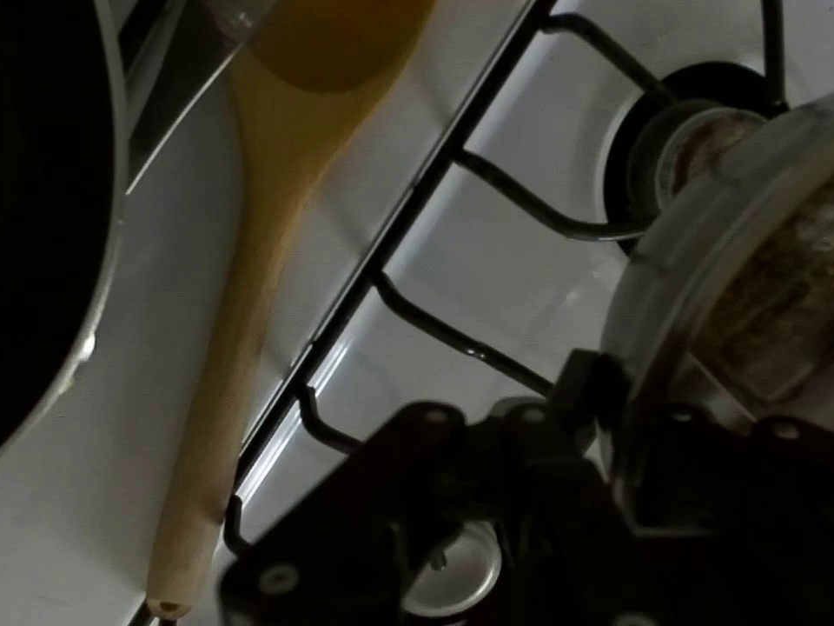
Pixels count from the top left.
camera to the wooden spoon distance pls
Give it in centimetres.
The depth is 20.6cm.

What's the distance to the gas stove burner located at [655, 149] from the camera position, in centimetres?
It's roughly 28.2cm from the lens.

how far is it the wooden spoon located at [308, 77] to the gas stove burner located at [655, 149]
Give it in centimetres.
~15.4cm

